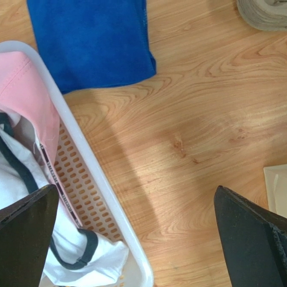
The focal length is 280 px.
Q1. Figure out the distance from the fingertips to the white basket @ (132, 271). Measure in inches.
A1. Estimated at 10.0 inches.

